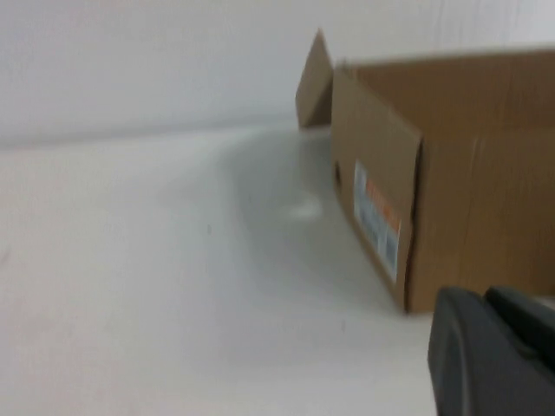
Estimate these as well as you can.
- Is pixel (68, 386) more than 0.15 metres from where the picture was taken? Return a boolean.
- true
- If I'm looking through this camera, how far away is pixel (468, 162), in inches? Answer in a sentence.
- Relative to the camera, pixel (468, 162) sits at a depth of 12.8 inches.
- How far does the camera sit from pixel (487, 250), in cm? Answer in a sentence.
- Pixel (487, 250) appears at a camera distance of 36.1 centimetres.
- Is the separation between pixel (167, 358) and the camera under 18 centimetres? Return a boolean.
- false
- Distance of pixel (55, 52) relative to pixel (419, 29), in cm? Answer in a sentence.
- The distance of pixel (419, 29) from pixel (55, 52) is about 47.9 centimetres.
